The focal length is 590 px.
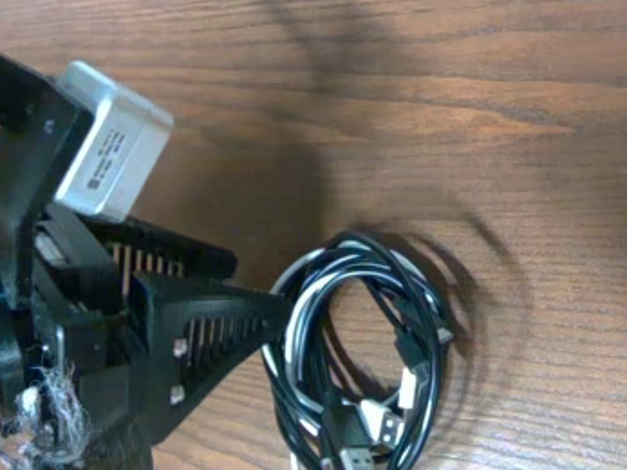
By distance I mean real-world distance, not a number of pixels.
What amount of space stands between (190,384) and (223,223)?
116mm

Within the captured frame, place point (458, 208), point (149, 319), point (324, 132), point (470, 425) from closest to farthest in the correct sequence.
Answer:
point (149, 319)
point (470, 425)
point (458, 208)
point (324, 132)

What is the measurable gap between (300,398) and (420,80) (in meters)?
0.16

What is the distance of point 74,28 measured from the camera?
1.439ft

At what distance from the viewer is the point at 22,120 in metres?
0.20

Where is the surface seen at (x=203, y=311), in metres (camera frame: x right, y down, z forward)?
(-0.039, 0.028, 0.219)

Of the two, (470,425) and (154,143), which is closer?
(154,143)

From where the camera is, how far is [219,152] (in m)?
0.34

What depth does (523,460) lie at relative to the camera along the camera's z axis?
0.21 meters

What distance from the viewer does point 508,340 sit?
229mm

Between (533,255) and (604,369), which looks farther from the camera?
(533,255)

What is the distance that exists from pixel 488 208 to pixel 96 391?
0.16 m

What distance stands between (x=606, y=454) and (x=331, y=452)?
0.11m

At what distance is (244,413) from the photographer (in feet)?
0.95

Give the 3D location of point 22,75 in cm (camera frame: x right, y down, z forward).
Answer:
(-9.0, -5.0, 20.2)

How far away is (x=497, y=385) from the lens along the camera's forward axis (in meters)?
0.23

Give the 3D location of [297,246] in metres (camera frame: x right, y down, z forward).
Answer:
(-0.007, 0.006, 0.295)

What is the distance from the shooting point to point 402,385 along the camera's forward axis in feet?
0.79

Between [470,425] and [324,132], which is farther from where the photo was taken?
[324,132]

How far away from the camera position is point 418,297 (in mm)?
237

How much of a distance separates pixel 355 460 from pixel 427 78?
17.6cm

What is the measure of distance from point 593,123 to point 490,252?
6.9 centimetres

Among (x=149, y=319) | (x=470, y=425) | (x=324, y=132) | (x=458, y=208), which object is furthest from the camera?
(x=324, y=132)
